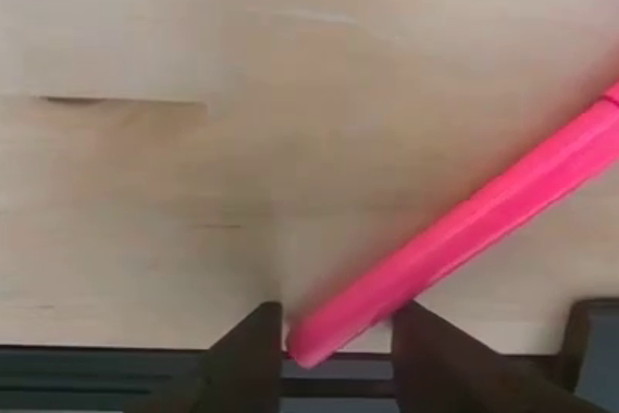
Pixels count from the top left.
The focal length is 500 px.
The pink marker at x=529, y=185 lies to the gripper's right.
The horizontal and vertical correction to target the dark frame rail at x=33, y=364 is 0.066m left and 0.008m down.
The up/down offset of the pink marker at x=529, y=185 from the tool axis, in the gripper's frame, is 0.033m up.
